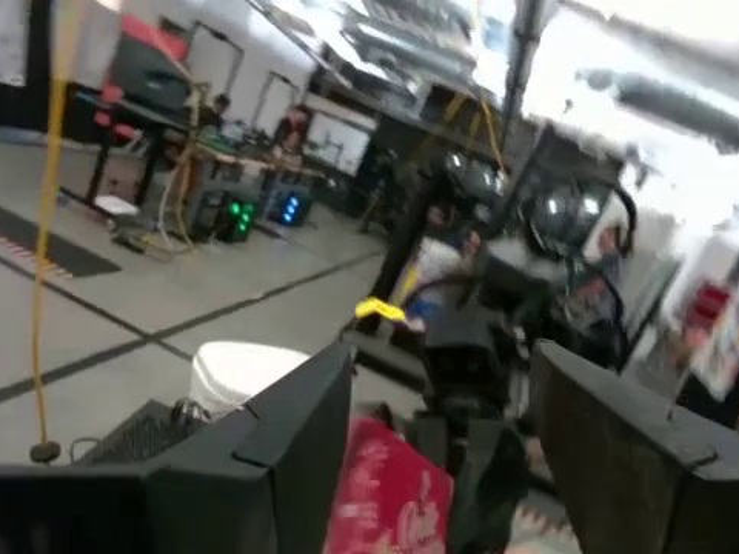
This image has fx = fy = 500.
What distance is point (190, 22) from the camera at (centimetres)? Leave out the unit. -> 466.5
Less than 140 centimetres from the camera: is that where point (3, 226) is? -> no
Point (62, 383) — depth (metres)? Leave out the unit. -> 2.098
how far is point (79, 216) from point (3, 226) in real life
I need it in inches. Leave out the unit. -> 28.8
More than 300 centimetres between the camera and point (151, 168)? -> yes
